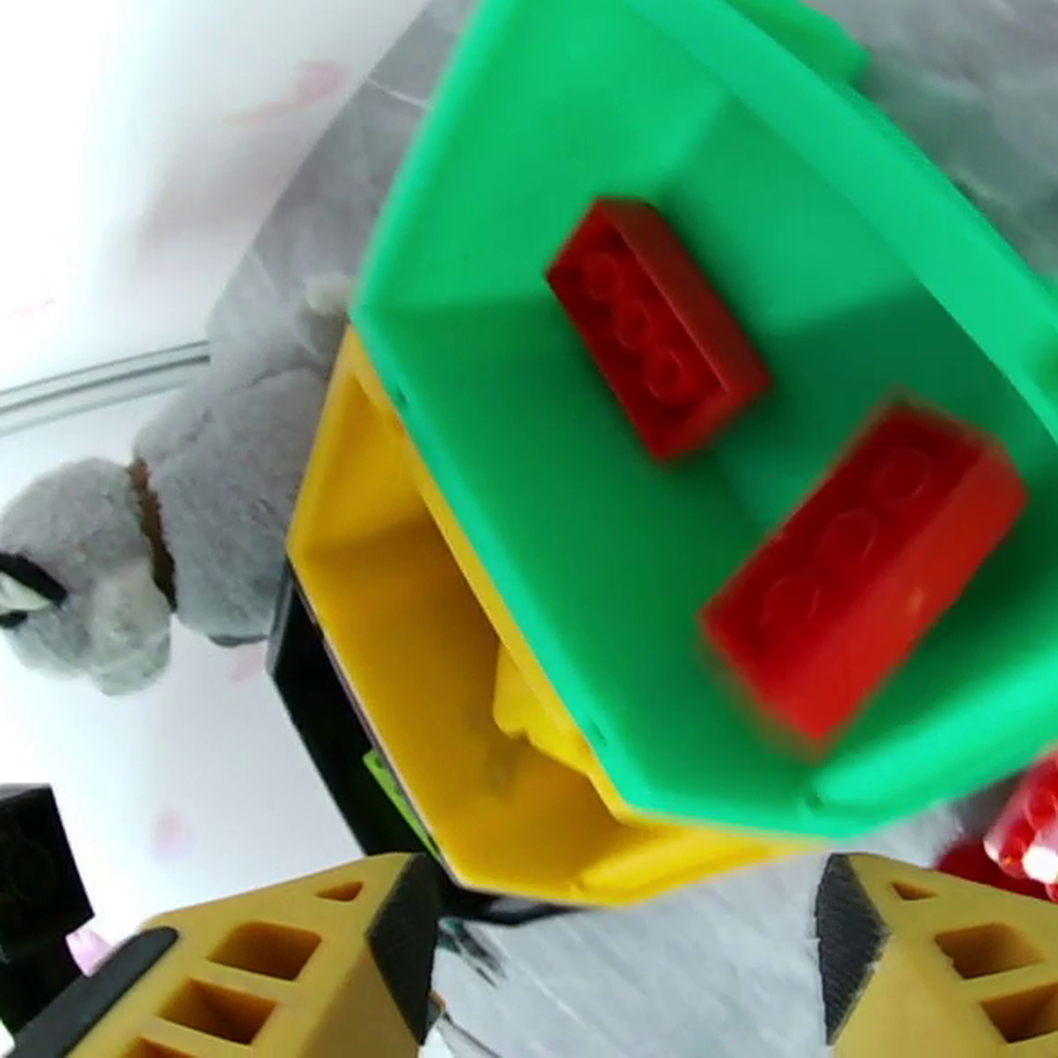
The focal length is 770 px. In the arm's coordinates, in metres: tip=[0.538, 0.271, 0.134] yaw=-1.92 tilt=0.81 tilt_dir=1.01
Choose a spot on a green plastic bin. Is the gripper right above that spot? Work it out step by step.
Green plastic bin: pixel (678, 84)
Going straight down, the gripper lands at: (975, 612)
Offset right in the picture ≈ -0.079 m
Offset up in the picture ≈ 0.122 m
Picture right, in the arm's axes = (cos(yaw), sin(yaw)) = (cos(-1.92), sin(-1.92)) = (-0.342, -0.940)
Picture up, in the arm's axes = (-sin(yaw), cos(yaw)) = (0.940, -0.342)
Move = offset right × picture right + offset up × picture up = -0.079 × (-0.342, -0.940) + 0.122 × (0.940, -0.342) = (0.142, 0.033) m
Target = tip + move = (0.538, 0.271) + (0.142, 0.033) = (0.680, 0.304) m
Distance to move = √(0.142² + 0.033²) = 0.146 m
Lined up (within 0.02 m)? 0.146 ≥ 0.02, so no
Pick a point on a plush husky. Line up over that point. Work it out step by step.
Plush husky: pixel (109, 551)
Going straight down, the gripper lands at: (975, 612)
Offset right in the picture ≈ -0.284 m
Offset up in the picture ≈ -0.024 m (as if seen from straight overhead; perspective puts the point's pixel above the landing spot)
Picture right, in the arm's axes = (cos(yaw), sin(yaw)) = (cos(-1.92), sin(-1.92)) = (-0.342, -0.940)
Picture up, in the arm's axes = (-sin(yaw), cos(yaw)) = (0.940, -0.342)
Move = offset right × picture right + offset up × picture up = -0.284 × (-0.342, -0.940) + (-0.024) × (0.940, -0.342) = (0.075, 0.275) m
Target = tip + move = (0.538, 0.271) + (0.075, 0.275) = (0.613, 0.546) m
Distance to move = √(0.075² + 0.275²) = 0.285 m
Already lined up (within 0.02 m)? 0.285 ≥ 0.02, so no
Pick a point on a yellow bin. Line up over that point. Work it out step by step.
Yellow bin: pixel (520, 810)
Going straight down, the gripper lands at: (975, 612)
Offset right in the picture ≈ -0.125 m
Offset up in the picture ≈ -0.104 m
Picture right, in the arm's axes = (cos(yaw), sin(yaw)) = (cos(-1.92), sin(-1.92)) = (-0.342, -0.940)
Picture up, in the arm's axes = (-sin(yaw), cos(yaw)) = (0.940, -0.342)
Move = offset right × picture right + offset up × picture up = -0.125 × (-0.342, -0.940) + (-0.104) × (0.940, -0.342) = (-0.055, 0.153) m
Target = tip + move = (0.538, 0.271) + (-0.055, 0.153) = (0.483, 0.424) m
Distance to move = √((-0.055)² + 0.153²) = 0.163 m
Already lined up (within 0.02 m)? 0.163 ≥ 0.02, so no
